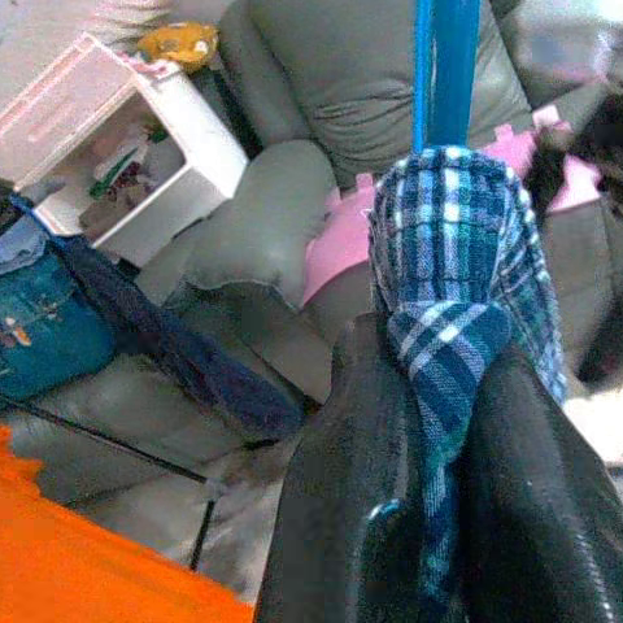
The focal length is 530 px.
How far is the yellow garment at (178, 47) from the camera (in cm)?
123.0
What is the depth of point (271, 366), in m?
1.126
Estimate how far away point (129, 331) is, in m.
0.845
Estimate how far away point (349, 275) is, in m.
0.913
